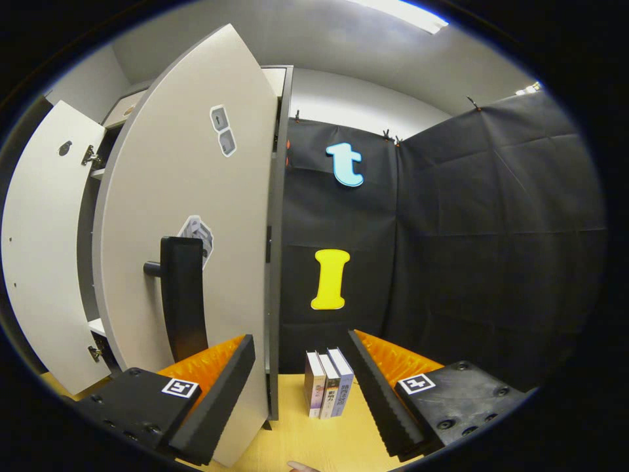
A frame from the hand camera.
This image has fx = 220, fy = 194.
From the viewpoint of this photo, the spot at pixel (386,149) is 114.3 centimetres away.
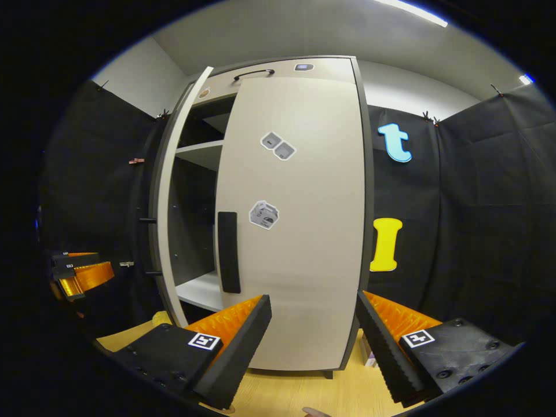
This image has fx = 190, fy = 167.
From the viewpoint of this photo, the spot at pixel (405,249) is 82.5 centimetres away.
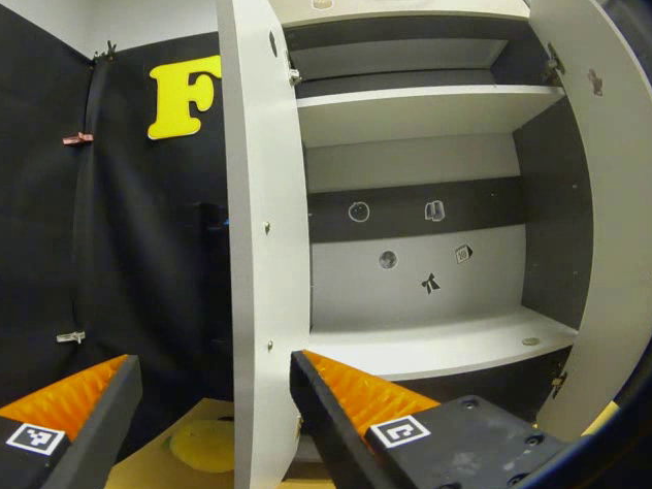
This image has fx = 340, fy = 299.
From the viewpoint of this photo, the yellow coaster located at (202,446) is 56.9 centimetres away.
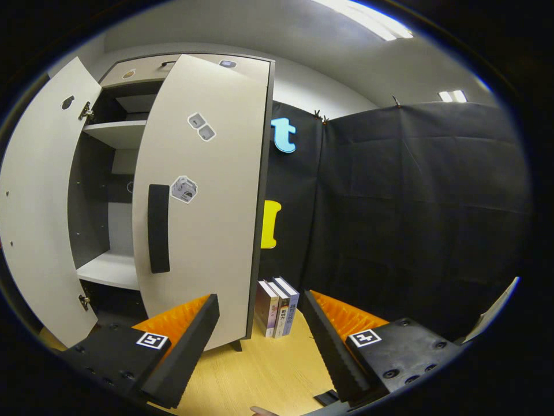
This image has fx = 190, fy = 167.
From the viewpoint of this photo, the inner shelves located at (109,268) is 32.8 centimetres away.
